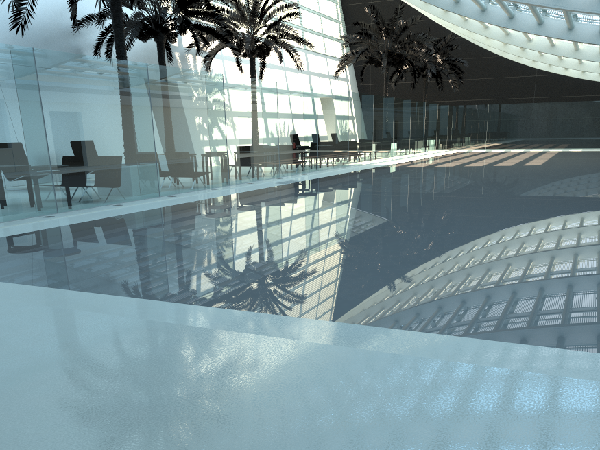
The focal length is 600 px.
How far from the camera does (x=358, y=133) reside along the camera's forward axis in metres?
24.3

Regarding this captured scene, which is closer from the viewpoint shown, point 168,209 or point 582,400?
point 582,400

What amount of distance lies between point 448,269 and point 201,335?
294cm

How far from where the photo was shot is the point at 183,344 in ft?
12.5

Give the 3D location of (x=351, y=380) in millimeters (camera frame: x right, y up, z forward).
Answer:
(279, -835, 3152)

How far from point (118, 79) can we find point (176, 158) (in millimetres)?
2219

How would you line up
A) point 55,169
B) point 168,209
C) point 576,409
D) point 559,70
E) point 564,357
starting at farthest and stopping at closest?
point 559,70
point 168,209
point 55,169
point 564,357
point 576,409

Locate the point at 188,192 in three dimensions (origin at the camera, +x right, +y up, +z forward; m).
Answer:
(-2.58, 0.72, 14.22)

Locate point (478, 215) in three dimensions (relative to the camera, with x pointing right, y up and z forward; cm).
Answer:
(289, 15, 983)

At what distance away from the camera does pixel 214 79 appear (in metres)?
15.1

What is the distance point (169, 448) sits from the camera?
8.06 ft

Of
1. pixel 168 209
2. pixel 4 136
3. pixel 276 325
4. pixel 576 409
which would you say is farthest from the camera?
pixel 168 209

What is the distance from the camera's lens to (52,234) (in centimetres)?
868

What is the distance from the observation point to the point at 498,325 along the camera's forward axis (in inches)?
164

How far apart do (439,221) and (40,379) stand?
6.95 meters

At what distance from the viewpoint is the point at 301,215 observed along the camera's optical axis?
33.7 ft

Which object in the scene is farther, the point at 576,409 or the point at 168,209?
the point at 168,209

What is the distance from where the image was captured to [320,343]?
3.81 m

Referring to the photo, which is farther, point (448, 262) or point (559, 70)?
point (559, 70)

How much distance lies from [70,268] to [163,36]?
15.2 meters

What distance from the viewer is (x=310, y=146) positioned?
66.5ft

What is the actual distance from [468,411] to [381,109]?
80.9ft

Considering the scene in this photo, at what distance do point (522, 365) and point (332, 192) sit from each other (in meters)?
10.8
